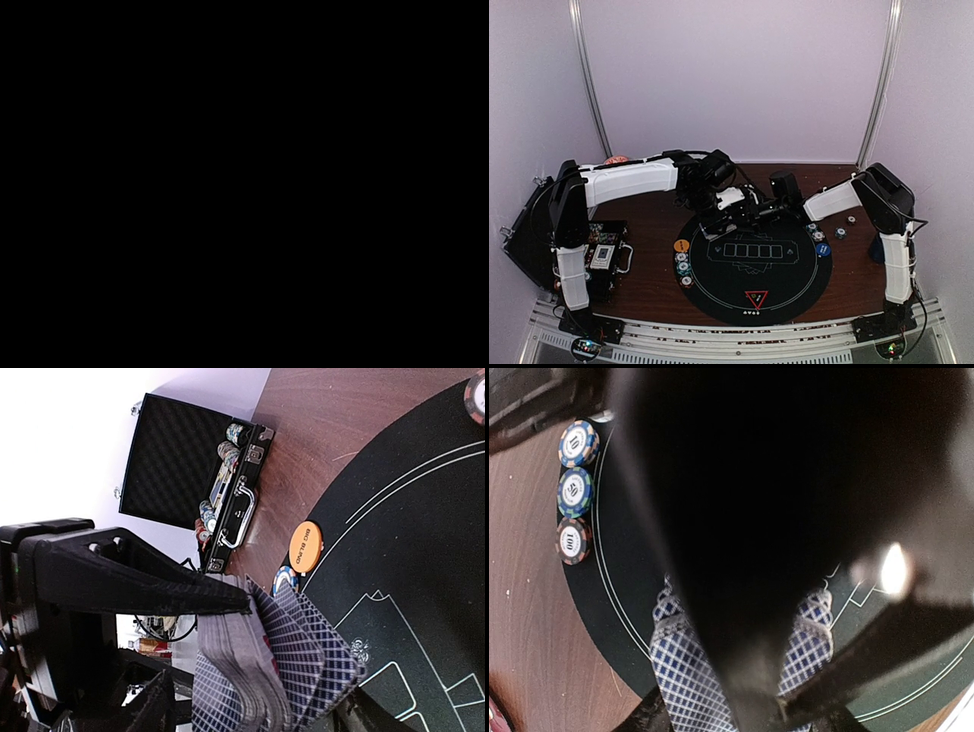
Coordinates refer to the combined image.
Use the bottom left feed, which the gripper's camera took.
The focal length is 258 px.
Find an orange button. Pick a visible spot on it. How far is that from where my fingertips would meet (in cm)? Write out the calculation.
Where the fingertips would meet: pixel (250, 685), depth ≈ 9.2 cm
Orange button: pixel (305, 548), depth ≈ 23.5 cm
Forward = object depth - fingertip depth = 23.5 - 9.2 = 14.3 cm
Right of the fingertips ≈ 5.3 cm
Down from the fingertips ≈ -5.4 cm
Distance = sqrt(forward^2 + right^2 + down^2) = sqrt(14.3^2 + 5.3^2 + (-5.4)^2) = 16.2 cm
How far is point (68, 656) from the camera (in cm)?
8.5
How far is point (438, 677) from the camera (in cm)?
9.6
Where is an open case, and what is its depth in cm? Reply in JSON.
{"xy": [178, 459], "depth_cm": 56.2}
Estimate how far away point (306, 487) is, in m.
0.261
